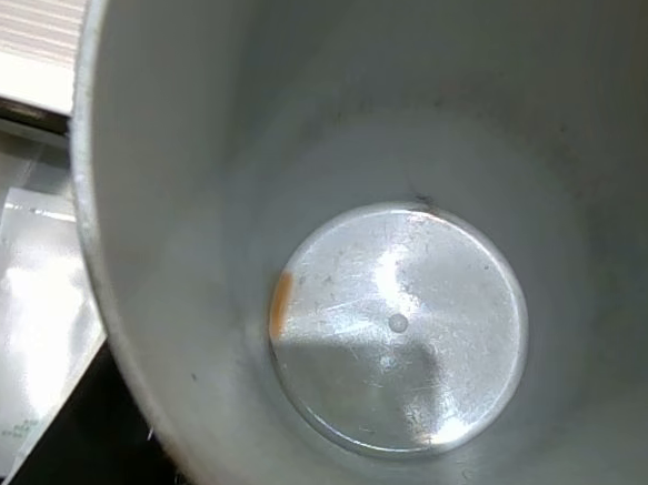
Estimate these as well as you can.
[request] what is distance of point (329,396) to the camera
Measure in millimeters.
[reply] 148 mm
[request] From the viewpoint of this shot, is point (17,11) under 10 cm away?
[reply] no
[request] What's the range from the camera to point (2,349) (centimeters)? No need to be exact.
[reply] 24 cm
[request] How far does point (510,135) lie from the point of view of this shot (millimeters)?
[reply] 130 mm
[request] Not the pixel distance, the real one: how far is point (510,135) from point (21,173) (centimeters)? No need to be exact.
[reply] 21 cm
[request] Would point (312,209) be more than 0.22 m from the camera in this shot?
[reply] no
